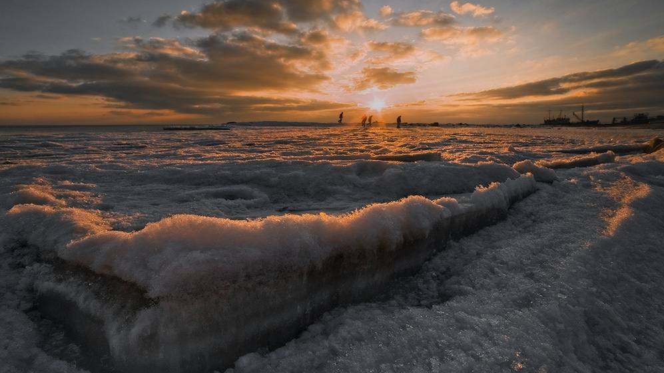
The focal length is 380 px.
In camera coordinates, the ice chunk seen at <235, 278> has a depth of 114.8cm.
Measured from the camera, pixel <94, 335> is 113.3cm away.
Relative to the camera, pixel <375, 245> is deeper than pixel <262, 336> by 22.6cm.
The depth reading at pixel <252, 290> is 116.0cm.
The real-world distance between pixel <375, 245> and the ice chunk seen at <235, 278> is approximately 54.6cm.
